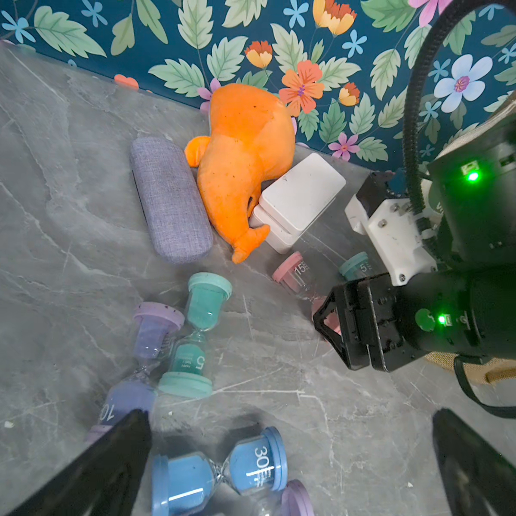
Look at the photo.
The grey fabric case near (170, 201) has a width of 6.0 cm.
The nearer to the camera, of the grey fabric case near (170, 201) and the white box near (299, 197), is the grey fabric case.
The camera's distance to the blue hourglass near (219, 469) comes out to 22.8 cm.
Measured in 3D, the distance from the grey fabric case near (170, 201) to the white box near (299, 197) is 15.0 cm.
